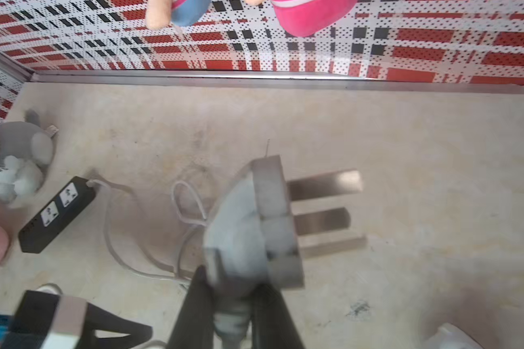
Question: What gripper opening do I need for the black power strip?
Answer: 6.0 cm

